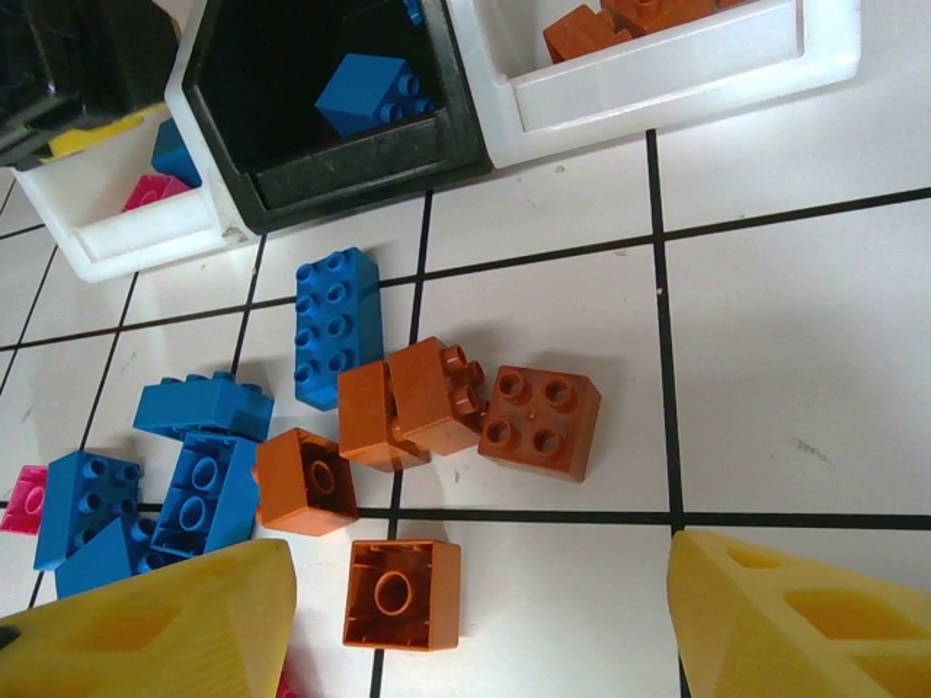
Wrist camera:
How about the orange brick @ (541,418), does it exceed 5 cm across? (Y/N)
N

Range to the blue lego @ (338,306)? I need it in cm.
23.7

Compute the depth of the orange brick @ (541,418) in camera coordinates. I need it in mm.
184

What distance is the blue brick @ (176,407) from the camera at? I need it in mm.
239

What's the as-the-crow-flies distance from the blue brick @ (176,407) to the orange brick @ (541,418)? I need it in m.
0.155

